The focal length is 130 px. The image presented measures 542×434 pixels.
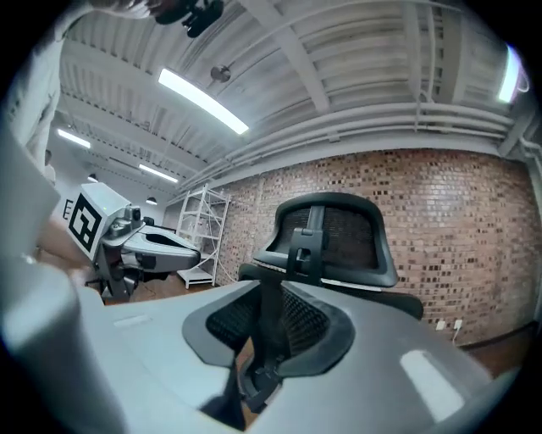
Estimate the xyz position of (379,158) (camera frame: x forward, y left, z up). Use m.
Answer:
(1.194, -1.285, 0.726)

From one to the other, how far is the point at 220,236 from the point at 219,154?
1.951 metres

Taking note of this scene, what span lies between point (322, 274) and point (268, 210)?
1799mm

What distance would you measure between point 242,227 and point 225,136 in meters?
1.700

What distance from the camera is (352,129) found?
1.264 metres

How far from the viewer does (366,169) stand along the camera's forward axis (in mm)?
1274

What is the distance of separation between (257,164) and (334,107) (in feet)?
5.474

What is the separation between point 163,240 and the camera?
174 mm

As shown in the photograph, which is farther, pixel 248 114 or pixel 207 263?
pixel 207 263

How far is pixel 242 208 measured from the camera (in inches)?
93.47

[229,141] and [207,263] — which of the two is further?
[207,263]

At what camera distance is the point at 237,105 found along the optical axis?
1.505 metres

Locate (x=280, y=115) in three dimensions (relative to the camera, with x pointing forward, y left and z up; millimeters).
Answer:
(1643, -117, 1562)

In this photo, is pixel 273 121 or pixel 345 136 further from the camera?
pixel 273 121

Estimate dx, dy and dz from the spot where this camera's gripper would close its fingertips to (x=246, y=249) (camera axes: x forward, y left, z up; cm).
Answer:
(195.6, 44.0, -46.6)

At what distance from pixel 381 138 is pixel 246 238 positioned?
2.470m

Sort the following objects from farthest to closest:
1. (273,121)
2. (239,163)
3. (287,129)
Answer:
(239,163), (273,121), (287,129)

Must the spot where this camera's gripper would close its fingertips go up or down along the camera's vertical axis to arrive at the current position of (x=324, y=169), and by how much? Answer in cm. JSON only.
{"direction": "up", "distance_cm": 70.5}

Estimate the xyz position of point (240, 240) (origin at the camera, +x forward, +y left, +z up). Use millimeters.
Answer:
(2209, 583, -390)

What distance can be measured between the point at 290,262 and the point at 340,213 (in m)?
0.150

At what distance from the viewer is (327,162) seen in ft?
5.248

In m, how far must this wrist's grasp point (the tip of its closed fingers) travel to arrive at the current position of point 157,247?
0.147

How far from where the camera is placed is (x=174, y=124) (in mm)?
1813

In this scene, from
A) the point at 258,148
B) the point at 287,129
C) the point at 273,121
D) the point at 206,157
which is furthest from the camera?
the point at 206,157

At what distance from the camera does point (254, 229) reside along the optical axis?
206.7cm

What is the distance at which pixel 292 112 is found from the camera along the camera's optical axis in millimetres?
1547

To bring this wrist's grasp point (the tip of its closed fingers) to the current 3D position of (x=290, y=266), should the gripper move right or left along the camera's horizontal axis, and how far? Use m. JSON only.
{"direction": "right", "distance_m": 0.040}
